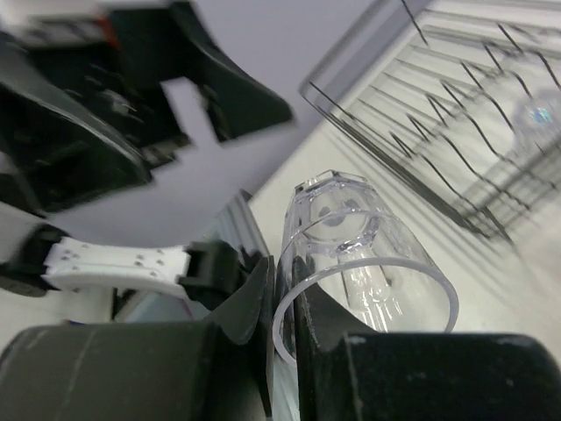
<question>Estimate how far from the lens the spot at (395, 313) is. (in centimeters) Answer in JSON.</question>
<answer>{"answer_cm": 13.4}</answer>
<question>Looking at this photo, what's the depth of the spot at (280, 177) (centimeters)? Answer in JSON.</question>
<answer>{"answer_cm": 70.8}</answer>
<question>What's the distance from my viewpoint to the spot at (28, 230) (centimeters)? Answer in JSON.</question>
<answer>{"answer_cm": 46.5}</answer>
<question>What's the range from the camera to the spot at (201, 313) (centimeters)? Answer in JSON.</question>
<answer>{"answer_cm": 67.9}</answer>
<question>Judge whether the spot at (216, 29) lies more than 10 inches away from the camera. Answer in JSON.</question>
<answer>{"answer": true}</answer>
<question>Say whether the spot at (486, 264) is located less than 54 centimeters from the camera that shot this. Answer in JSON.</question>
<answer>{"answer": true}</answer>
